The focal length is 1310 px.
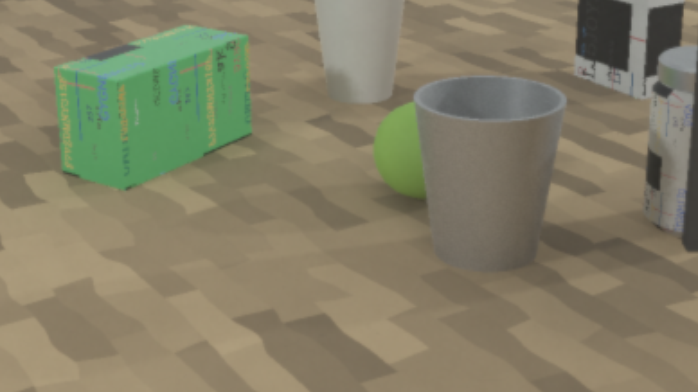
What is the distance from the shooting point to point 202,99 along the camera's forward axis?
2.980ft

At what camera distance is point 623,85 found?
3.452ft

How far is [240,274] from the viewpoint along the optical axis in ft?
2.44

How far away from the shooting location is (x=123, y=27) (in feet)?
4.15

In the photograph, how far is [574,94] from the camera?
1054mm

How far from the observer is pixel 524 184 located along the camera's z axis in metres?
0.72

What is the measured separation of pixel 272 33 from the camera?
1.24m

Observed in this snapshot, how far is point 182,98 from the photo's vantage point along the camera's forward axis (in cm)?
89.0

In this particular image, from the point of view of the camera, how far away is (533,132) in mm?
708
